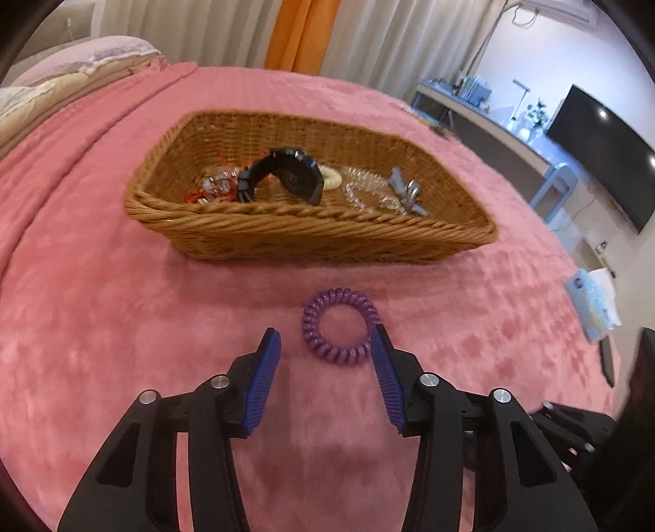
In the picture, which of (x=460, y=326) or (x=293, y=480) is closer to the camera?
(x=293, y=480)

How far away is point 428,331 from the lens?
17.4cm

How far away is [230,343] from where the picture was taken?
0.131 m

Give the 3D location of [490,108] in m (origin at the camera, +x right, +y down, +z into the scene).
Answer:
(1.426, -1.416, 1.505)

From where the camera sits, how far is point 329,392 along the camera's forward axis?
0.420 feet

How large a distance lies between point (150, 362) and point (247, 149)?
224mm

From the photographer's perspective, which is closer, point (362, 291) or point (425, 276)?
point (362, 291)

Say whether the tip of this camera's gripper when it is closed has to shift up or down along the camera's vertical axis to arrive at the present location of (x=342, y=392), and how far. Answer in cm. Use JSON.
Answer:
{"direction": "down", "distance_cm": 3.4}

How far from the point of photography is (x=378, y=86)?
1.631m

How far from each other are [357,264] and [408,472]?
6.09 inches

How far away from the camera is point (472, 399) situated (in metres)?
0.070

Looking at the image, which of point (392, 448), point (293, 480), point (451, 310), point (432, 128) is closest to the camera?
point (293, 480)

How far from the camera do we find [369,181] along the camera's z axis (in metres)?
0.252

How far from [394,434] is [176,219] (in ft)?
0.534

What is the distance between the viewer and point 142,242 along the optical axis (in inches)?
6.05

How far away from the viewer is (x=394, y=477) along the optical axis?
10.0cm

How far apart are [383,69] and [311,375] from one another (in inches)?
87.40

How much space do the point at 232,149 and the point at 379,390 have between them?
0.260m

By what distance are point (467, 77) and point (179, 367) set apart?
101.31 inches

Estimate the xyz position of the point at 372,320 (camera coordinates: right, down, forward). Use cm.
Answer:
(3.0, 3.3, 16.3)

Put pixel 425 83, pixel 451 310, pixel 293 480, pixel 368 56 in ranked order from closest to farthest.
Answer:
1. pixel 293 480
2. pixel 451 310
3. pixel 368 56
4. pixel 425 83

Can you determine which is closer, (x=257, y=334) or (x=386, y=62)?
(x=257, y=334)

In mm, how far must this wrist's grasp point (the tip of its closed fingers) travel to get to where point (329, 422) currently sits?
48

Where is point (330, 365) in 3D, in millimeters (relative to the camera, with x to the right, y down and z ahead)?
(2, 55, 139)

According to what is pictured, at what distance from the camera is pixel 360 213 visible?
138 mm

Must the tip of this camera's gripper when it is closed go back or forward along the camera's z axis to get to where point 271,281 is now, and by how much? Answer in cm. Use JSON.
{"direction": "forward", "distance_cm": 3.7}

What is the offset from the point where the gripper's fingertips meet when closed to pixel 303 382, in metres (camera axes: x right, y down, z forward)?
(-0.013, 0.027, -0.002)
